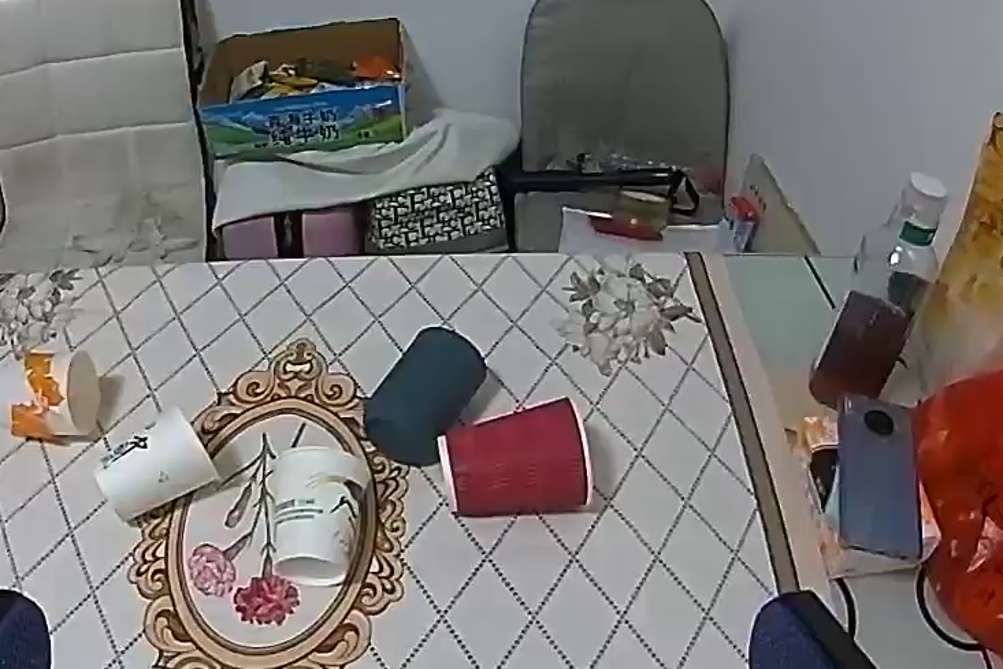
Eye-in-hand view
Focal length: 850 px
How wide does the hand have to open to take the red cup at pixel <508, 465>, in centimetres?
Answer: Approx. 7.7 centimetres
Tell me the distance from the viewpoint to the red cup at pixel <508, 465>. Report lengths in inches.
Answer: Approx. 24.7 inches
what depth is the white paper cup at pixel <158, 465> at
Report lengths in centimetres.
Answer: Approx. 63.9 centimetres
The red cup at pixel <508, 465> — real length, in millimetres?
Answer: Approx. 110 millimetres
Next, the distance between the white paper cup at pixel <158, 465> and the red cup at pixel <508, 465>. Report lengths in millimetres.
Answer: Approx. 270 millimetres
